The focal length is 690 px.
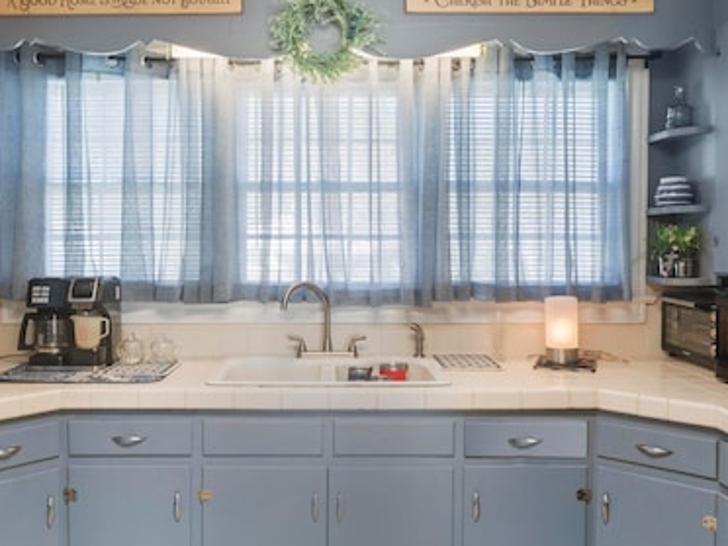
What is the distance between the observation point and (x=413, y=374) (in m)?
2.79

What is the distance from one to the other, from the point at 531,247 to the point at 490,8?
3.18ft

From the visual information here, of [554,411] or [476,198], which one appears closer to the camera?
[554,411]

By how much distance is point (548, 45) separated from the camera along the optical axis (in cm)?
275

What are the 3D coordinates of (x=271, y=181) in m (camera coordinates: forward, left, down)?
(2.88, 0.39, -0.38)

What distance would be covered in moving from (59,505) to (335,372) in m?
1.11

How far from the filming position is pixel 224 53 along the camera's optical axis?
2695 millimetres

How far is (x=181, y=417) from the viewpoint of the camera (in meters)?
2.30

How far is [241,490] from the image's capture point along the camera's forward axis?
2.31 meters

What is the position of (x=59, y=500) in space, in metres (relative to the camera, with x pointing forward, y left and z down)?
(2.28, 1.03, 0.77)

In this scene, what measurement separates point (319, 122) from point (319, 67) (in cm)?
25

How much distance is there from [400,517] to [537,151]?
157 centimetres

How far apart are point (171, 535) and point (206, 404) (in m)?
0.47

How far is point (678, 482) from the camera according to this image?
86.4 inches

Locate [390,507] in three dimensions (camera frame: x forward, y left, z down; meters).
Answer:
(2.33, -0.09, 0.80)

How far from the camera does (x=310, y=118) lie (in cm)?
287

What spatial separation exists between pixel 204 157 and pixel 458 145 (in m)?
1.06

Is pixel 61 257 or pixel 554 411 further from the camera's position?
pixel 61 257

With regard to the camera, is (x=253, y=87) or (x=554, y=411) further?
(x=253, y=87)

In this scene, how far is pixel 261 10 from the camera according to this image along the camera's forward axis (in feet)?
8.83

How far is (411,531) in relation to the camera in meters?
2.33
